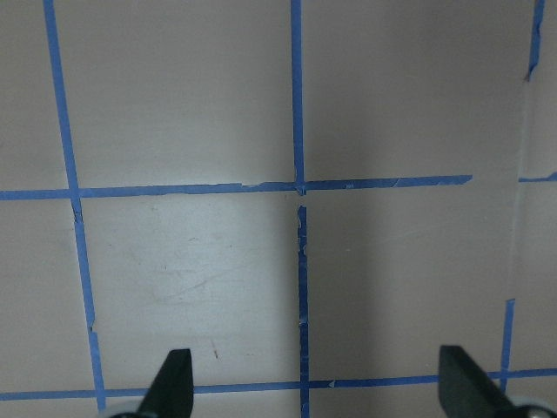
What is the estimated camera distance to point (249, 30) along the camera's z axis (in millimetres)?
402

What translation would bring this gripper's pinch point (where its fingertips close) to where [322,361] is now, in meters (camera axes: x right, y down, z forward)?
(0.037, 0.121, 0.317)

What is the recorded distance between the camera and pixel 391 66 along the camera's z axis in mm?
412

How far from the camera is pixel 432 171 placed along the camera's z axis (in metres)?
0.436

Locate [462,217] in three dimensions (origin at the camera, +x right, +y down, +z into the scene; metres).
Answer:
(0.201, 0.007, 0.447)

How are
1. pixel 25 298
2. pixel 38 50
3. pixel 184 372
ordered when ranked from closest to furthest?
pixel 184 372
pixel 38 50
pixel 25 298

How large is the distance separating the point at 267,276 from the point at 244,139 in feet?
0.503

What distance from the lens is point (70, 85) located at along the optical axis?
408 millimetres

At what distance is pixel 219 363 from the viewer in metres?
0.475

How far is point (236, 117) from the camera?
419 mm

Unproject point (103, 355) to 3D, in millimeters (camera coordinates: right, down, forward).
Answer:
(-207, 168, 468)

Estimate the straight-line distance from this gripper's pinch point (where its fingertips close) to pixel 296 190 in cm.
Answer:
28.7

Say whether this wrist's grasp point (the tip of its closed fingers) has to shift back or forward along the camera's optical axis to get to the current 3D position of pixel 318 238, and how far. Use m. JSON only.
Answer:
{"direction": "forward", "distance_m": 0.287}

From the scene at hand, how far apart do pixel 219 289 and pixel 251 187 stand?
12.2 centimetres

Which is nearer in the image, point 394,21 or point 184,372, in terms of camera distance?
point 184,372

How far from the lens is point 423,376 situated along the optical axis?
0.486 metres

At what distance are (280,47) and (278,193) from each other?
14.9 cm

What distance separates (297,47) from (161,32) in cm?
13.5

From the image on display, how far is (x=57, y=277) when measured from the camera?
0.447 meters

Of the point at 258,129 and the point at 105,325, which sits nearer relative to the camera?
the point at 258,129

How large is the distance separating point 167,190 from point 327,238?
0.595 feet

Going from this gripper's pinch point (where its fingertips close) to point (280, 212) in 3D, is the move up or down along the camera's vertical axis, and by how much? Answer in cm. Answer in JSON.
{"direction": "up", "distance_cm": 5.6}

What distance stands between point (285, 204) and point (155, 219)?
0.143 meters

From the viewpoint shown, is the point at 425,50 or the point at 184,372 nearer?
the point at 184,372

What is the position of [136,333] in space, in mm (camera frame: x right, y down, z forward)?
(-166, 142, 464)

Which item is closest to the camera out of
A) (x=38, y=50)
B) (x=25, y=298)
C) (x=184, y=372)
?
(x=184, y=372)

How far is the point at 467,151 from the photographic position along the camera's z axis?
43.2cm
